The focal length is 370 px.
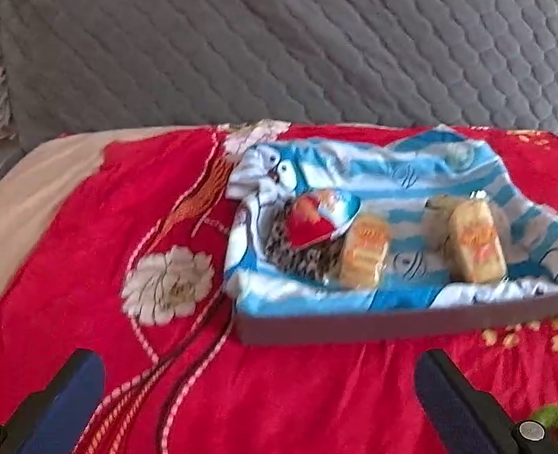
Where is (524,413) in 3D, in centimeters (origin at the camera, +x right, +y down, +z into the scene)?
(18.7, 13.6, 21.1)

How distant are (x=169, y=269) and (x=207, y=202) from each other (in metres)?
0.107

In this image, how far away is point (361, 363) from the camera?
27.0cm

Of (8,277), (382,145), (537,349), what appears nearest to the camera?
(537,349)

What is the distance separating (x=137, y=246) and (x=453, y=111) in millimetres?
598

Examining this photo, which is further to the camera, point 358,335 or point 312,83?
point 312,83

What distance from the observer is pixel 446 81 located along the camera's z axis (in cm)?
60.8

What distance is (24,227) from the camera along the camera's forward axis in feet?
1.313

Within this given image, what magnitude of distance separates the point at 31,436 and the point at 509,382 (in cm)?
30.4

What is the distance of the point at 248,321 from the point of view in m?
0.269

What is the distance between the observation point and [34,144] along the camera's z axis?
0.643 metres

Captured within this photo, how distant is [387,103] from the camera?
629 millimetres

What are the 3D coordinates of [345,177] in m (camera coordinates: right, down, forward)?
(0.080, -0.060, 0.446)

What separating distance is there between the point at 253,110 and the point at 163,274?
399 mm

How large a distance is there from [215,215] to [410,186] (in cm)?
23.7

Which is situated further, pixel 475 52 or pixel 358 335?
pixel 475 52

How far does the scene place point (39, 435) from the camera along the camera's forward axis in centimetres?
6.3

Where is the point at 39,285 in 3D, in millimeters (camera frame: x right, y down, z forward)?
(-228, 54, 302)

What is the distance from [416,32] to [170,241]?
21.34 inches

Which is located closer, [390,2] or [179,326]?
[179,326]

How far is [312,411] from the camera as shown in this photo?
0.242m

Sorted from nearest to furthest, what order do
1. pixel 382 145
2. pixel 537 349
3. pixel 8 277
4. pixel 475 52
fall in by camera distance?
pixel 537 349
pixel 8 277
pixel 382 145
pixel 475 52

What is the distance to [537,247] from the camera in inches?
11.84
